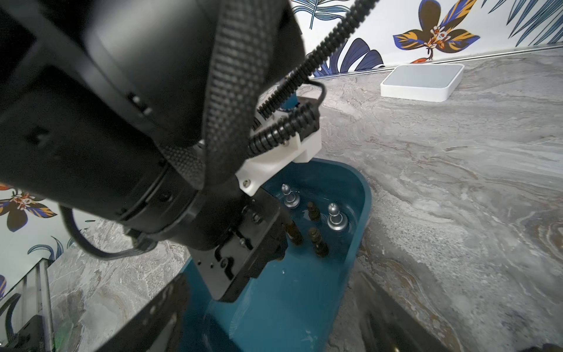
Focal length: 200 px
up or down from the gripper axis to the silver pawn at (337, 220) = Down
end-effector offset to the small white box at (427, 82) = Right 258 millimeters; up 66 millimeters; forward 299 millimeters
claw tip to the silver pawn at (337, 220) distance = 169 millimeters
